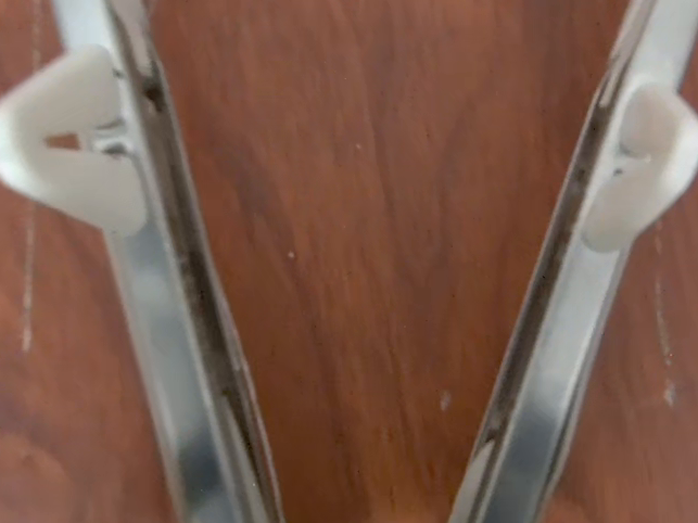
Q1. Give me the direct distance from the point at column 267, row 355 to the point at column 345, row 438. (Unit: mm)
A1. Approximately 18 mm

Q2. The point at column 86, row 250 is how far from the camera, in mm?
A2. Approximately 117 mm

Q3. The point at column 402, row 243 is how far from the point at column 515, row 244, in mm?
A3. Approximately 18 mm

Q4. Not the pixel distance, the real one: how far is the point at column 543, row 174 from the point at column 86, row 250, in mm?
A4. Approximately 73 mm

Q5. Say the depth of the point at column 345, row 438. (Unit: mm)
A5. Approximately 117 mm

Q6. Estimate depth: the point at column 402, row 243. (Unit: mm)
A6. Approximately 116 mm

